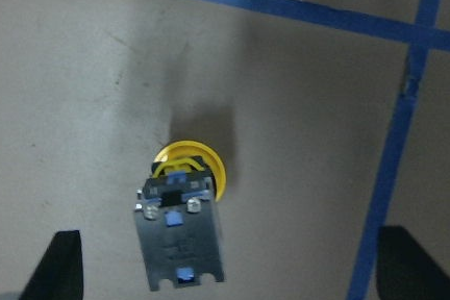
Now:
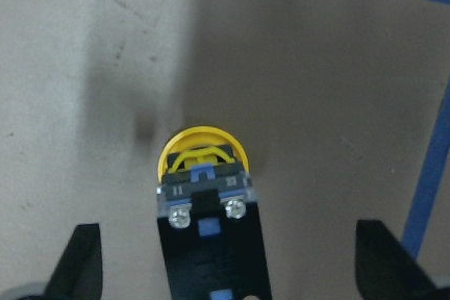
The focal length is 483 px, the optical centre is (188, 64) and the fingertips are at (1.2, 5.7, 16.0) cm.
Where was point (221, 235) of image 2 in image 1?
[183, 225]
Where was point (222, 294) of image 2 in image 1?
[185, 271]
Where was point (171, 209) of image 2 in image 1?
[147, 205]
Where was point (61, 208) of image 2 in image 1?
[73, 207]
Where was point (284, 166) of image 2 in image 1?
[257, 174]
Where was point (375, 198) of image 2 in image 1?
[336, 204]
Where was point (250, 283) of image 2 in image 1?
[206, 263]
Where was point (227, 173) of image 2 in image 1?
[195, 178]
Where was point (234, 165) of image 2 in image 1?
[203, 172]
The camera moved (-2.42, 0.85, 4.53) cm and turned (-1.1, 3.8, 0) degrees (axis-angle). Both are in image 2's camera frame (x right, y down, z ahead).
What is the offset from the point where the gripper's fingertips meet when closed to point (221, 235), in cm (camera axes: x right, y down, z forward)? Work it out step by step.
Match in image 1: (183, 225)
Lens distortion: small
With the camera's turn undone = (183, 225) rotated by (1.1, -3.8, 0) degrees = (151, 215)
Parallax in x = 151 − 221 = -70 px
Pixels from centre = 151 − 188 = -37 px
Depth = (focal length × move right − pixels from centre × move ahead) ÷ parallax = (483 × (-2.42) − (-37) × 4.53) ÷ (-70) = (-1168.86 − (-167.61)) ÷ (-70) = -1001.25 ÷ (-70) = 14.3 cm
Right of the camera = (x − centre x) × depth ÷ focal length = (221 − 188) × 14.3 ÷ 483 = 1.0 cm
Down from the camera = (y − centre y) × depth ÷ focal length = (235 − 64) × 14.3 ÷ 483 = 5.1 cm
Offset = (right, down, depth) − fingertips = (1.0, 5.1, 14.3) − (1.2, 5.7, 16.0) = (-0.2, -0.6, -1.7) cm
Would closing now pinch that exact spot? yes
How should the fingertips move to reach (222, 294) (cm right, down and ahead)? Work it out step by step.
Match in image 1: (185, 271)
Lens distortion: small
With the camera's turn undone = (185, 271) rotated by (1.1, -3.8, 0) degrees = (153, 261)
Parallax in x = 153 − 222 = -69 px
Pixels from centre = 153 − 188 = -35 px
Depth = (focal length × move right − pixels from centre × move ahead) ÷ parallax = (483 × (-2.42) − (-35) × 4.53) ÷ (-69) = (-1168.86 − (-158.55)) ÷ (-69) = -1010.31 ÷ (-69) = 14.6 cm
Right of the camera = (x − centre x) × depth ÷ focal length = (222 − 188) × 14.6 ÷ 483 = 1.0 cm
Down from the camera = (y − centre y) × depth ÷ focal length = (294 − 64) × 14.6 ÷ 483 = 7.0 cm
Offset = (right, down, depth) − fingertips = (1.0, 7.0, 14.6) − (1.2, 5.7, 16.0) = (-0.2, 1.3, -1.4) cm
Would closing now pinch that exact spot? maybe
